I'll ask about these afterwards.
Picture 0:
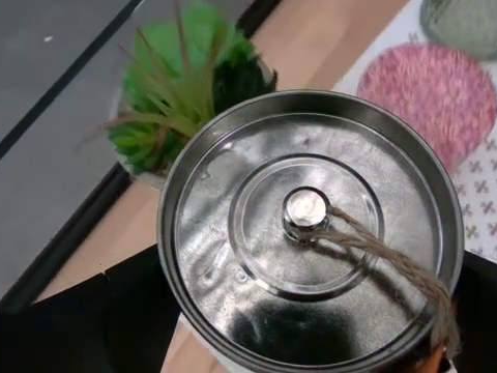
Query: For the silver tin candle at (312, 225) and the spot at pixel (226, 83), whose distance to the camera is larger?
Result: the spot at pixel (226, 83)
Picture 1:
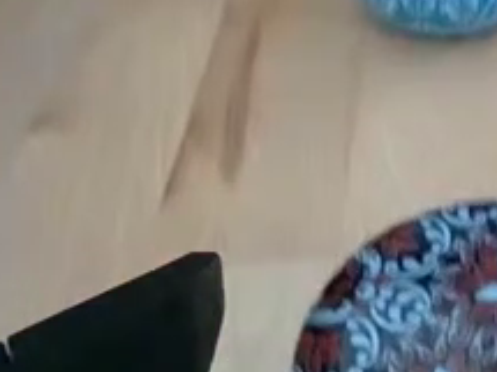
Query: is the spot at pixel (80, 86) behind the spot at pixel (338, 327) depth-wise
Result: yes
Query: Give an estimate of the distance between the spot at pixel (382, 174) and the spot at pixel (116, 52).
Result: 10.3 centimeters
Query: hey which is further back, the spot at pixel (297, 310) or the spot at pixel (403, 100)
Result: the spot at pixel (403, 100)
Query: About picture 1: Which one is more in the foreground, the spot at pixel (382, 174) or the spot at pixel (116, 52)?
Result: the spot at pixel (382, 174)
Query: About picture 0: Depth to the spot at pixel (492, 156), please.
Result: 17.0 centimeters
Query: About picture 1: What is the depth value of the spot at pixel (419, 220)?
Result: 12.3 centimeters
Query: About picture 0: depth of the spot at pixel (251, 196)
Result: 9.4 centimeters
